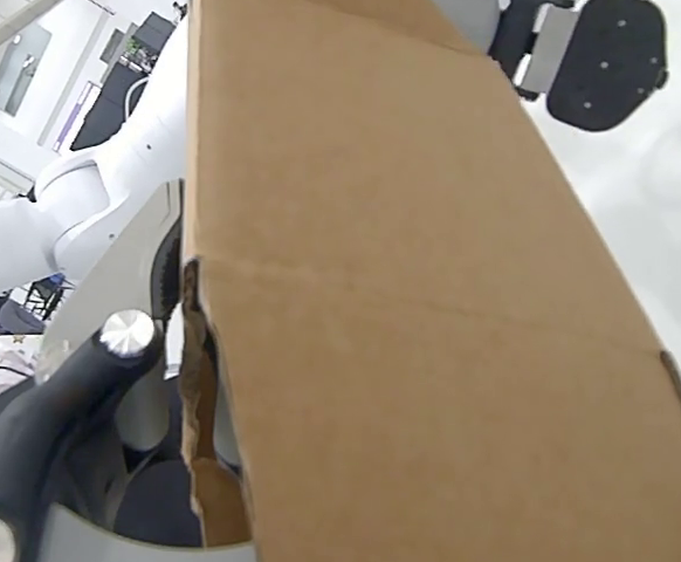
Q: For the surface at (387, 314) and the surface at (14, 100), which is farther from the camera?
A: surface at (14, 100)
Q: Quick sanity check: the surface at (644, 269) more than 0.9 metres out from the camera?
A: nope
Q: Tell me which of the surface at (651, 274) and the surface at (351, 365) sits nearer to the lens.
A: surface at (351, 365)
Q: Based on this photo, what's the distance between the surface at (95, 32) and the surface at (387, 314)? Give it in metres. Roughly is fine. Digits only.
A: 6.05
Q: From the camera, how far is the surface at (95, 32)? Give it in metres. Roughly is fine. Digits only.
A: 4.99
